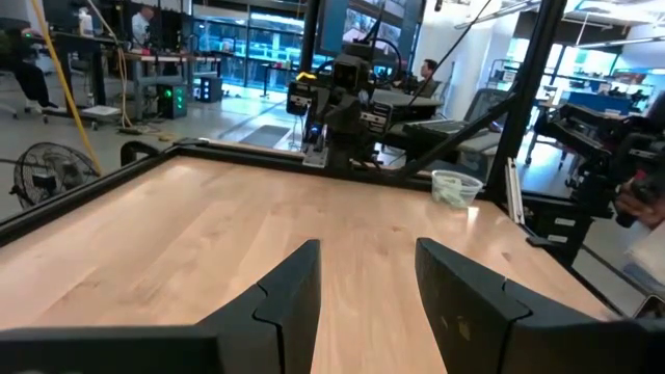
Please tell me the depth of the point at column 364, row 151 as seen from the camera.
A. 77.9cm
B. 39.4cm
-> A
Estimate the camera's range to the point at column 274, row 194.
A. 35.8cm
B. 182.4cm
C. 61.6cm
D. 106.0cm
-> C
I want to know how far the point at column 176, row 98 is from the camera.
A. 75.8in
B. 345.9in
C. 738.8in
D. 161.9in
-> D
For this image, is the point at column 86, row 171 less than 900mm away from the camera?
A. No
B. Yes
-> A
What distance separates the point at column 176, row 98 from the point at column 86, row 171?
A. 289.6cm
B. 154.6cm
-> A
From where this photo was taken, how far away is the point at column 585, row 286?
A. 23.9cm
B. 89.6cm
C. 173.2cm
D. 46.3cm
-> D
